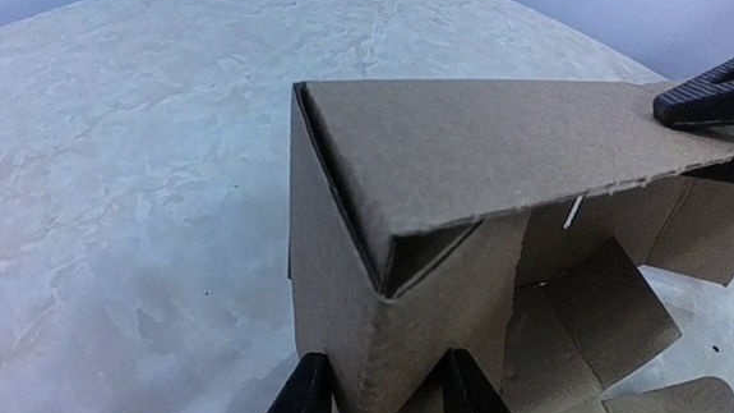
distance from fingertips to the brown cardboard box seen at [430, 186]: 5.6 centimeters
